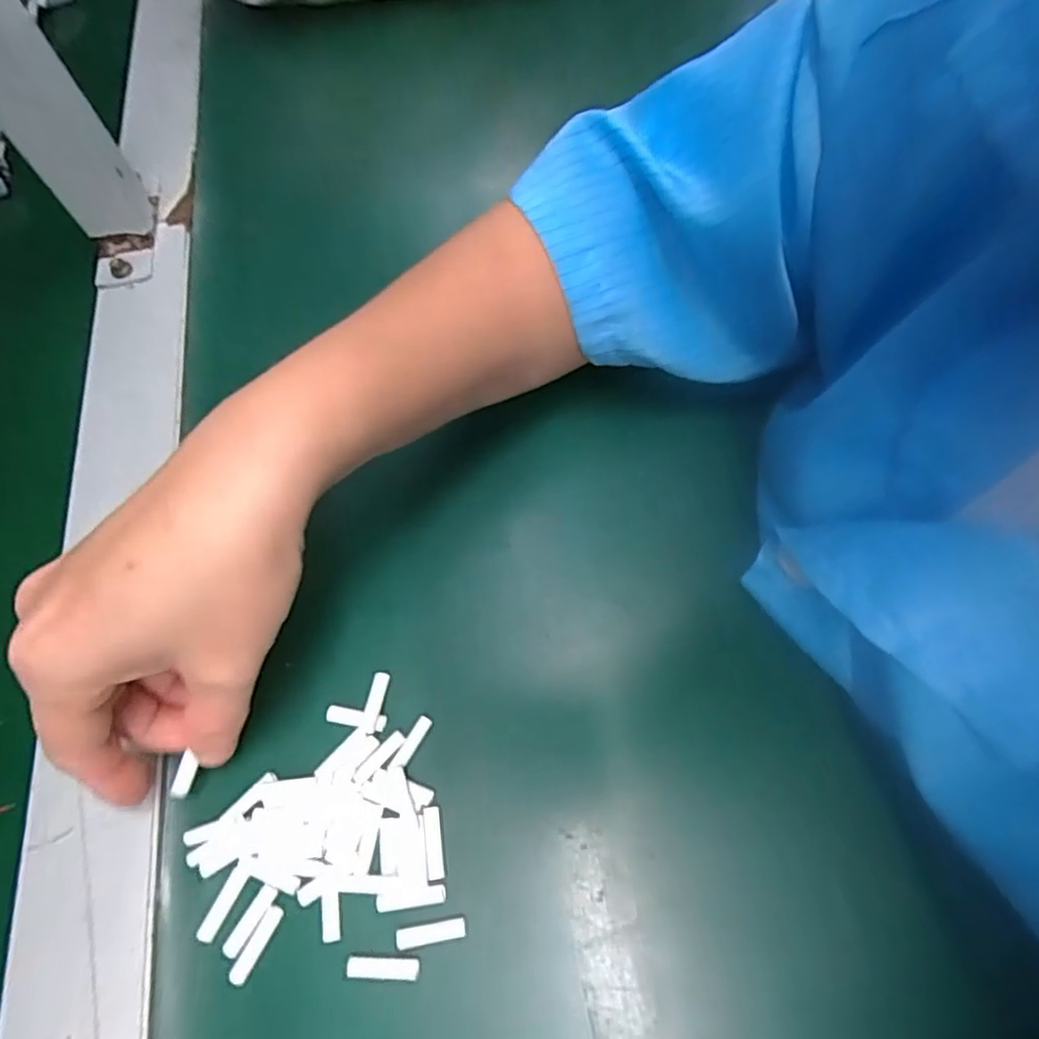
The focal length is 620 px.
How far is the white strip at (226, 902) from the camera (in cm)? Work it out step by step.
Endpoints: (246, 864), (201, 942)
Physical span: about 3.1 cm
Span in pixels = sqrt((246 - 201)^2 + (942 - 864)^2) = 90 px
Distance from the camera = focal length * physical span / span in pixels = 620 * 3.1 / 90 = 21.4 cm
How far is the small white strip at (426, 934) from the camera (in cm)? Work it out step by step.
Endpoints: (395, 941), (465, 927)
Physical span: about 2.4 cm
Span in pixels = sqrt((465 - 395)^2 + (941 - 927)^2) = 71 px
Distance from the camera = focal length * physical span / span in pixels = 620 * 2.4 / 71 = 21.0 cm
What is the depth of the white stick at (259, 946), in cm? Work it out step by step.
Endpoints: (278, 906), (233, 985)
Physical span: about 3.1 cm
Span in pixels = sqrt((278 - 233)^2 + (985 - 906)^2) = 91 px
Distance from the camera = focal length * physical span / span in pixels = 620 * 3.1 / 91 = 21.1 cm
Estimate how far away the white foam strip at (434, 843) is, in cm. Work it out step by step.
Endpoints: (430, 806), (437, 880)
Physical span: about 2.6 cm
Span in pixels = sqrt((437 - 430)^2 + (880 - 806)^2) = 74 px
Distance from the camera = focal length * physical span / span in pixels = 620 * 2.6 / 74 = 21.8 cm
